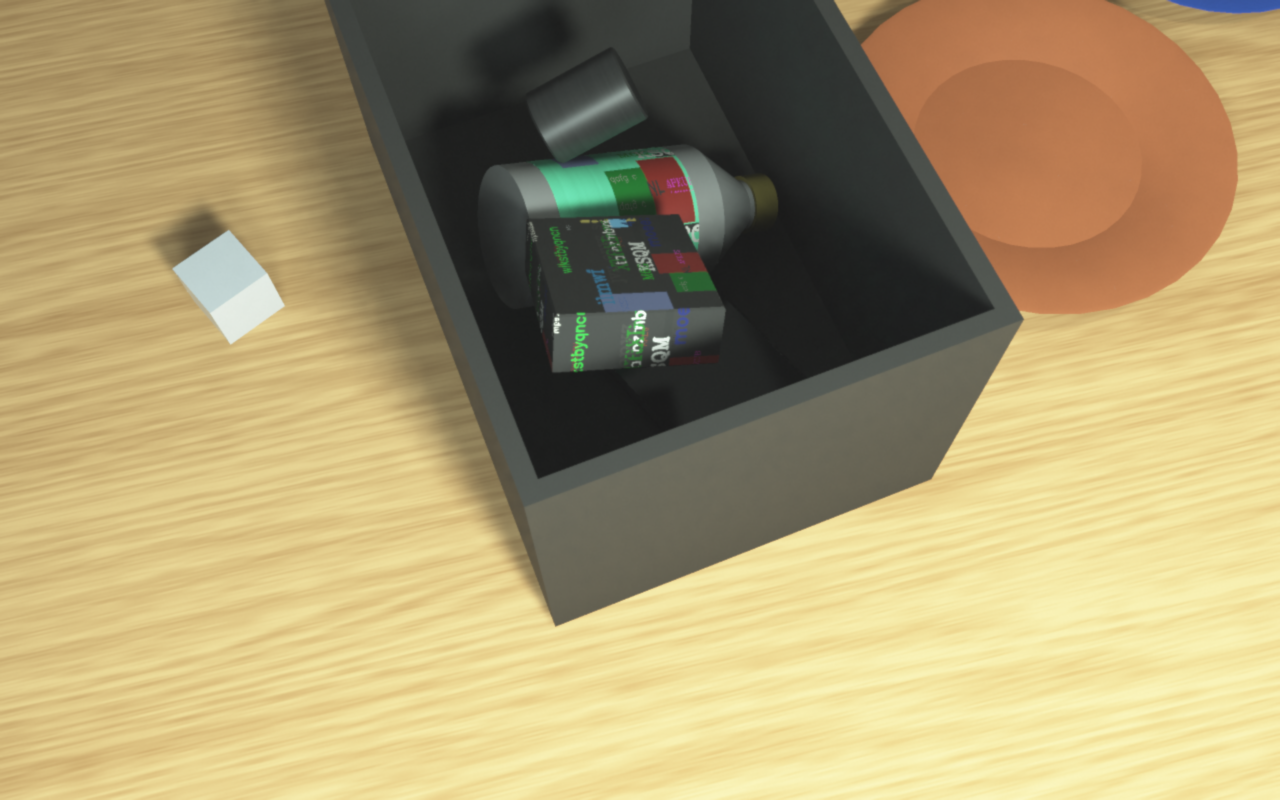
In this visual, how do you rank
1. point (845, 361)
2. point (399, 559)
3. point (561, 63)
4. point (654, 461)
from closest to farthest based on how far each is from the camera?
point (654, 461) < point (399, 559) < point (845, 361) < point (561, 63)

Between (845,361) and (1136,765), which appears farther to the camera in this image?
(845,361)

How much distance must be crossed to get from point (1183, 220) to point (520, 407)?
368mm

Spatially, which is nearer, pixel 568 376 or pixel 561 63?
pixel 568 376

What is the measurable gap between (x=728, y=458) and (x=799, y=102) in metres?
0.203

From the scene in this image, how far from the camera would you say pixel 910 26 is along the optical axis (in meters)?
0.732

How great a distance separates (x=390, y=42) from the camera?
2.108 feet

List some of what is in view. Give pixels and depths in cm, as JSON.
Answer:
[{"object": "plate", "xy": [1065, 142], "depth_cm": 71.1}, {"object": "cylinder", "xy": [586, 105], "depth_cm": 57.0}]

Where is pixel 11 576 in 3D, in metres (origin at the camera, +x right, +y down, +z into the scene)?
(-0.304, 0.085, 0.613)

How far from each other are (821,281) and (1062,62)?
8.36 inches

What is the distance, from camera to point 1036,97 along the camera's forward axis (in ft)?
2.374

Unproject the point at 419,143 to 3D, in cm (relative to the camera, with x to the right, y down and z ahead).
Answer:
(-12.4, -14.4, 71.3)

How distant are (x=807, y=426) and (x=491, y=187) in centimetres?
21.0

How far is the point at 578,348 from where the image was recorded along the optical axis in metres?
0.510

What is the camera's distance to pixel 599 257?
21.18 inches

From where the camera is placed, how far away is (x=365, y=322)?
67.0 cm

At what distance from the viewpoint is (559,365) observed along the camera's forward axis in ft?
1.683

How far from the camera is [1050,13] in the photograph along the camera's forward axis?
0.737 meters
